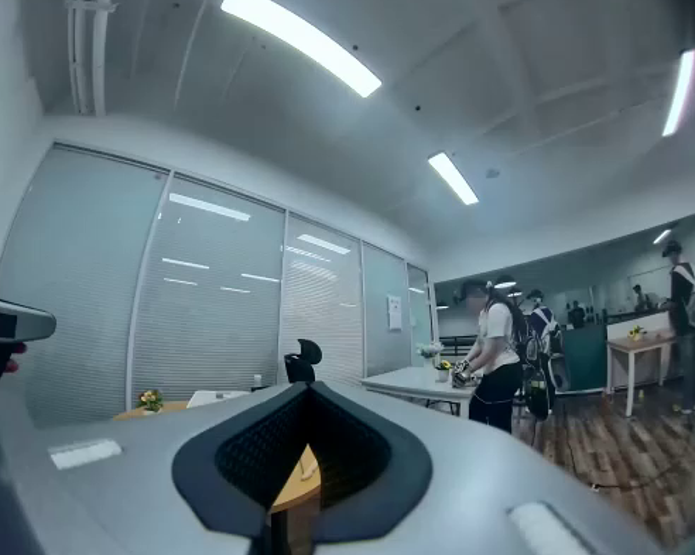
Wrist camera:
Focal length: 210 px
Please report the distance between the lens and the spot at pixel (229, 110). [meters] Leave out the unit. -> 1.677
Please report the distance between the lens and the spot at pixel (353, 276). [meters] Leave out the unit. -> 2.434
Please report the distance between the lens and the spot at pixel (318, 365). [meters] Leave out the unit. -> 1.848
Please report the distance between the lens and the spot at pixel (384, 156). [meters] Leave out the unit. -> 2.686
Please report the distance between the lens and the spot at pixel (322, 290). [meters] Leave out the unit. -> 2.062
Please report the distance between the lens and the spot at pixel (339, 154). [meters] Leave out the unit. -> 2.616
